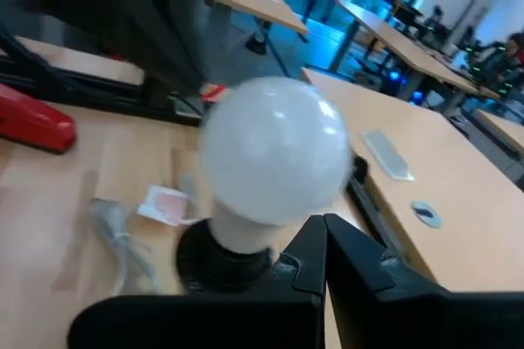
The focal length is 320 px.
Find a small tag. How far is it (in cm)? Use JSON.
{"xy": [163, 206], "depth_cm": 41.5}
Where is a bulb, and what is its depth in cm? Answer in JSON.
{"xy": [276, 156], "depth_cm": 10.6}
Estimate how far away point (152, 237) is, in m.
0.385
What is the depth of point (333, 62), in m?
3.634
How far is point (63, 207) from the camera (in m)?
0.363
